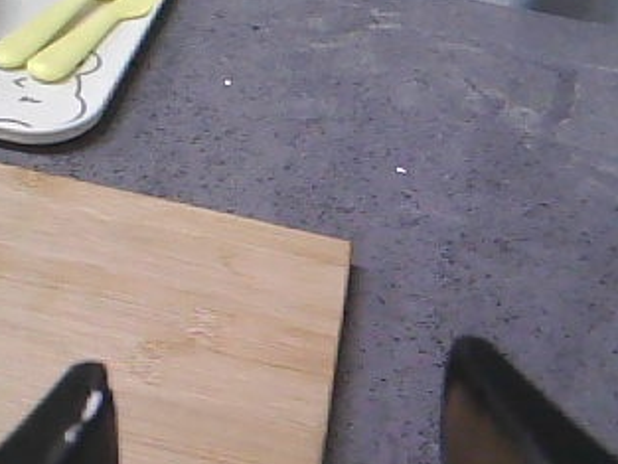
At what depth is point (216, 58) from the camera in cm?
58.1

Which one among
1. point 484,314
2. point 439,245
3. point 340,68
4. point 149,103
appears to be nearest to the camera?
point 484,314

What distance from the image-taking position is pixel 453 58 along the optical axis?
0.636 m

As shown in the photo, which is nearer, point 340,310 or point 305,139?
point 340,310

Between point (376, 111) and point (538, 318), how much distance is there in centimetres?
17.5

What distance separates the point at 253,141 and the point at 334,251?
0.377 feet

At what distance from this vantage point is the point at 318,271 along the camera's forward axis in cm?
41.7

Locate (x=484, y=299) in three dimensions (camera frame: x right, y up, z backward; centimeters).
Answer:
(8.0, -3.0, -45.0)

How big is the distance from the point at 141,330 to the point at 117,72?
0.198 metres

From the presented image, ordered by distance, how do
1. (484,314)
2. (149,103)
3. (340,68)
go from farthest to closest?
1. (340,68)
2. (149,103)
3. (484,314)

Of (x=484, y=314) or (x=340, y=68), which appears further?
(x=340, y=68)

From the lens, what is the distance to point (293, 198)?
0.484 metres

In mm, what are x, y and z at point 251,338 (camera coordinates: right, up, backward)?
(-22, -41, -379)

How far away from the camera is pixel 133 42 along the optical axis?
0.551 metres

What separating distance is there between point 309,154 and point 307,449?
0.209m

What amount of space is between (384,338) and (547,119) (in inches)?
9.37

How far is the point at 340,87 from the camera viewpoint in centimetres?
58.0

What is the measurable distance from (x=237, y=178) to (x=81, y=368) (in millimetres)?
377

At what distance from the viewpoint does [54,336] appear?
1.188ft

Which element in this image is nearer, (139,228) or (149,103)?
(139,228)

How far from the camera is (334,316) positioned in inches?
15.64

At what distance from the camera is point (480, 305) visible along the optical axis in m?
0.446

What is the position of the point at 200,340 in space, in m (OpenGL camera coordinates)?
(-0.041, -0.041, -0.373)
